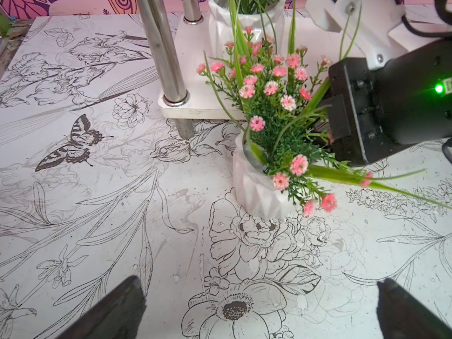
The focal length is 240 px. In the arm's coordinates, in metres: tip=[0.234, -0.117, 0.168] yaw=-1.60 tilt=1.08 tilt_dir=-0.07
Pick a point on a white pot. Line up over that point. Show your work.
White pot: at (268, 204)
Spot straight below the gripper: (247, 315)
Error right in the image ≈ 0.016 m
Error up in the image ≈ 0.085 m
Image right, in the arm's axes = (cos(yaw), sin(yaw)) = (cos(-1.60), sin(-1.60)) = (-0.029, -1.000)
Image up, in the arm's axes = (-sin(yaw), cos(yaw)) = (1.000, -0.029)
Move = error right * image right + error up * image up = 0.016 * (-0.029, -1.000) + 0.085 * (1.000, -0.029) = (0.085, -0.018) m
Goal = tip + move = (0.234, -0.117) + (0.085, -0.018) = (0.319, -0.135) m
Distance to move = sqrt(0.085^2 + (-0.018)^2) = 0.087 m
Lined up already (within 0.02 m)? 0.087 >= 0.02, so no
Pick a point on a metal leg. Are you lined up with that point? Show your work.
Metal leg: at (154, 28)
Spot straight below the gripper: (247, 315)
Error right in the image ≈ -0.093 m
Error up in the image ≈ 0.191 m
Image right, in the arm's axes = (cos(yaw), sin(yaw)) = (cos(-1.60), sin(-1.60)) = (-0.029, -1.000)
Image up, in the arm's axes = (-sin(yaw), cos(yaw)) = (1.000, -0.029)
Move = error right * image right + error up * image up = -0.093 * (-0.029, -1.000) + 0.191 * (1.000, -0.029) = (0.194, 0.087) m
Goal = tip + move = (0.234, -0.117) + (0.194, 0.087) = (0.428, -0.030) m
Distance to move = sqrt(0.194^2 + 0.087^2) = 0.213 m
Lined up (within 0.02 m)? 0.213 >= 0.02, so no
